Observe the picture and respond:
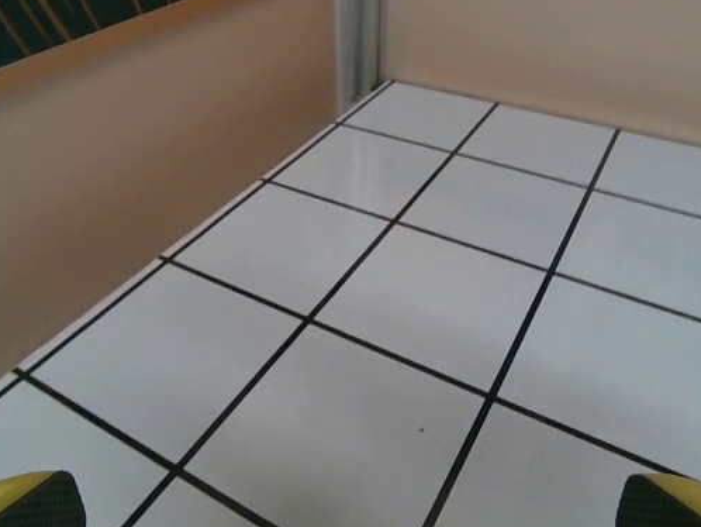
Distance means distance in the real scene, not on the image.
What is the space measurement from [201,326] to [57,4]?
0.18 metres

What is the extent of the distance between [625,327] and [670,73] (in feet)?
0.85

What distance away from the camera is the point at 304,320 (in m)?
0.29

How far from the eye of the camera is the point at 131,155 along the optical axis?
13.44 inches

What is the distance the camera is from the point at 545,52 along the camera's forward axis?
1.568 feet

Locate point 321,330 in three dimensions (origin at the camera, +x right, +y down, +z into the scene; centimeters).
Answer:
(-1.5, 3.5, 28.7)

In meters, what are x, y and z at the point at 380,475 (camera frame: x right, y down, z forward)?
(0.012, 0.087, 0.223)

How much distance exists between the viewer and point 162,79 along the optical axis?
0.35 m

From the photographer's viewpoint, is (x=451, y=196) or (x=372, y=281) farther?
(x=451, y=196)

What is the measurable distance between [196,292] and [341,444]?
128 mm

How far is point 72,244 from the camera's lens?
315 mm

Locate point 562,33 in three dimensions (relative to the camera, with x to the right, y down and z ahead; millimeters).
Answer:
(172, -187, 464)

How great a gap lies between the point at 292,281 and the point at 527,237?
0.484ft

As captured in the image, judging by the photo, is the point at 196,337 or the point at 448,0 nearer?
the point at 196,337

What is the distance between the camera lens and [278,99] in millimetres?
455

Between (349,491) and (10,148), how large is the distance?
23.3 centimetres

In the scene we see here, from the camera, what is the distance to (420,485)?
0.721 feet

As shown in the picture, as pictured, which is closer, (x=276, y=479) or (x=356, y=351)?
(x=276, y=479)

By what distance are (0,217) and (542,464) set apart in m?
0.28

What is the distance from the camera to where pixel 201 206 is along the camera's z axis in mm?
399

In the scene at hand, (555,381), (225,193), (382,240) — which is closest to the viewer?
(555,381)

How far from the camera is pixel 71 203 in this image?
31.1 centimetres

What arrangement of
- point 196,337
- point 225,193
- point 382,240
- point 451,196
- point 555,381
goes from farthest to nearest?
point 225,193 > point 451,196 > point 382,240 > point 196,337 > point 555,381
